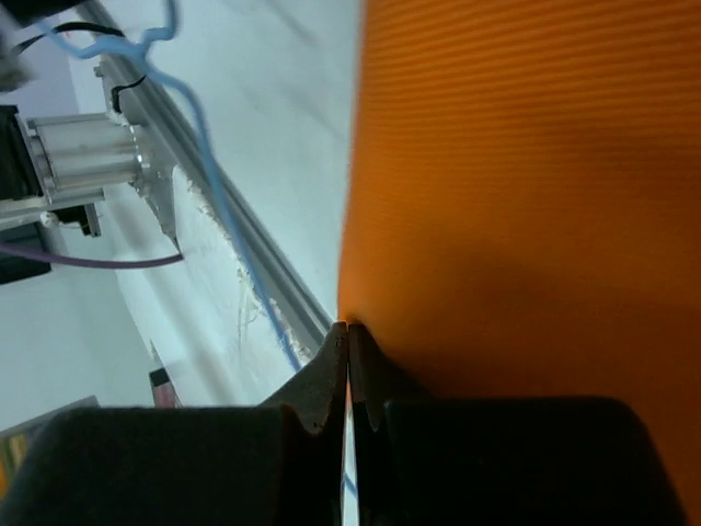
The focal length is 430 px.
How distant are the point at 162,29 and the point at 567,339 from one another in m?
0.306

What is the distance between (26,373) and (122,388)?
46.8 centimetres

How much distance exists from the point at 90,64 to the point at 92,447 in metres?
0.597

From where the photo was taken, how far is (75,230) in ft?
9.231

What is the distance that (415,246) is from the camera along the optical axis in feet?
0.426

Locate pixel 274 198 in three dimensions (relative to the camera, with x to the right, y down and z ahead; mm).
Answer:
(-42, -35, 225)

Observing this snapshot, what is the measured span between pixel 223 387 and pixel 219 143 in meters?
0.264

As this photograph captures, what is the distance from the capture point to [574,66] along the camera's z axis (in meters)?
0.087

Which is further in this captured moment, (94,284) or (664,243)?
(94,284)

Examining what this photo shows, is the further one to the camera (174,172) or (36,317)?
(36,317)

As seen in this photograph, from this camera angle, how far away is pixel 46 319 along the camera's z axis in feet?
7.809

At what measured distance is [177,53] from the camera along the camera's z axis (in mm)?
275

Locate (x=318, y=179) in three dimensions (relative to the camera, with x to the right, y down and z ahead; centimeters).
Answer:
(-1.6, -3.7, 18.6)

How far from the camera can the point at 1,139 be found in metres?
0.319

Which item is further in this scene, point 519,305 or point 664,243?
point 519,305

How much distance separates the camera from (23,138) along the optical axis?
1.094 feet

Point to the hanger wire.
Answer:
(216, 187)

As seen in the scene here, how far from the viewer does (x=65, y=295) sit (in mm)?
2497
